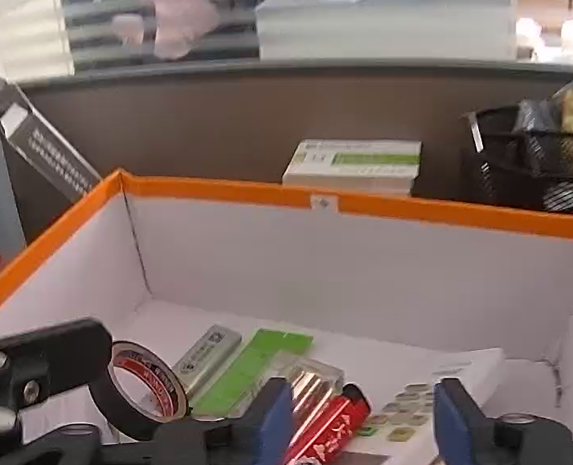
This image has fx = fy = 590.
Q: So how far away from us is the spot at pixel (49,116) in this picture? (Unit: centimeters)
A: 50.8 cm
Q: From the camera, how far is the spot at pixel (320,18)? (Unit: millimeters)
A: 419 mm
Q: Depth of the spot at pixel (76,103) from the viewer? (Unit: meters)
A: 0.495 m
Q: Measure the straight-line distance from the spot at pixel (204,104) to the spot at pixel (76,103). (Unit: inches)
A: 4.8 in
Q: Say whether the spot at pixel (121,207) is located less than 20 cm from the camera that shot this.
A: no
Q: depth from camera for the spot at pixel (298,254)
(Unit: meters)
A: 0.349 m
